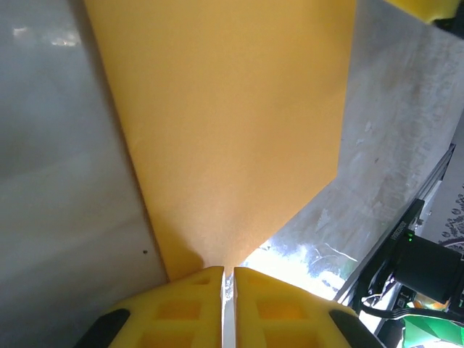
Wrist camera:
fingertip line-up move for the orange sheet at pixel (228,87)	Left: 0.1cm, up: 6.1cm.
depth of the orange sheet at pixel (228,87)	7.1cm.
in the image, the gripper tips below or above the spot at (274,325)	Above.
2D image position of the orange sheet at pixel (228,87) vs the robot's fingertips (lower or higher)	Higher.
